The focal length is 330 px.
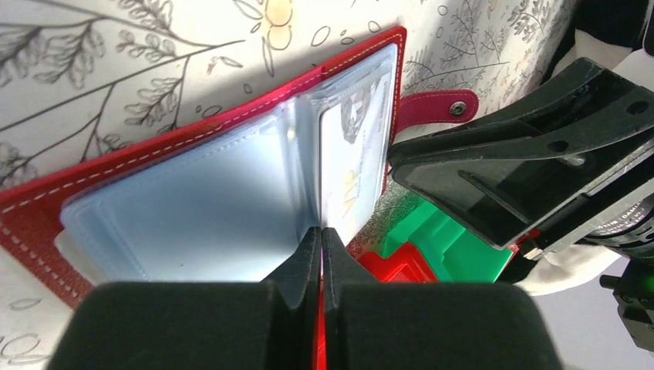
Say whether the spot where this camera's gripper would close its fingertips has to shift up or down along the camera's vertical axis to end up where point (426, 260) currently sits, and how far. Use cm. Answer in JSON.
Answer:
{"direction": "down", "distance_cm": 3.2}

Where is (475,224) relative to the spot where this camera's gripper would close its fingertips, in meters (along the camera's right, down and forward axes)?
(0.086, 0.002, 0.040)

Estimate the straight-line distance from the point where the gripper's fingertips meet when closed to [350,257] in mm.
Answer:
47

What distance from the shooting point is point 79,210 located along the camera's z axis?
0.270ft

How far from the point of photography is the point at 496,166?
0.563ft

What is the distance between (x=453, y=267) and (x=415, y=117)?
237 mm

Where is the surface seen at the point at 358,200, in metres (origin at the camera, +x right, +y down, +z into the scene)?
(0.015, 0.006, 0.171)

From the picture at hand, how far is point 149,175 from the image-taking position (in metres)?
0.09

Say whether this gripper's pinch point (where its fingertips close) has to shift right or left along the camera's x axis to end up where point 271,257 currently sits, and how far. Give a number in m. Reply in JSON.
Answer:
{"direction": "left", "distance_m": 0.023}

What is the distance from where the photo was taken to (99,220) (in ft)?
0.28

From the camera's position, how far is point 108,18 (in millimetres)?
73

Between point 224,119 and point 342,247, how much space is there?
5.8 cm

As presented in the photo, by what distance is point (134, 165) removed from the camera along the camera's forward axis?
0.09 metres

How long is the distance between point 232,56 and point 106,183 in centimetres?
5.0

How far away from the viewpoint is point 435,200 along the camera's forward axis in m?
0.19

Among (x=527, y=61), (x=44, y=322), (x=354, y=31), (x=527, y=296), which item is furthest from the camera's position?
(x=527, y=61)

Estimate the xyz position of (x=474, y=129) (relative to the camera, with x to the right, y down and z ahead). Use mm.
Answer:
(82, -33, 185)

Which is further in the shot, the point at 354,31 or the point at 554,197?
the point at 554,197

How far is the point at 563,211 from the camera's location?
0.17 metres

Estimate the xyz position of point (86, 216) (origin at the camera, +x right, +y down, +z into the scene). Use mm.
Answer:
(-62, 7, 84)

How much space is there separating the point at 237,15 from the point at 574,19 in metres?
0.41

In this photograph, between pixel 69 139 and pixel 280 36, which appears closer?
pixel 69 139

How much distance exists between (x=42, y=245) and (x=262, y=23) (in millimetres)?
86

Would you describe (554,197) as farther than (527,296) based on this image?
Yes

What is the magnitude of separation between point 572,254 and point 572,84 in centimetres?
40.3

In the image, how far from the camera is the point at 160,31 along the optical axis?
0.267 feet

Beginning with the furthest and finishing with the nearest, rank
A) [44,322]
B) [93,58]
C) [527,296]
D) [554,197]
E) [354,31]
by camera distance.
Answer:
[554,197]
[354,31]
[44,322]
[93,58]
[527,296]
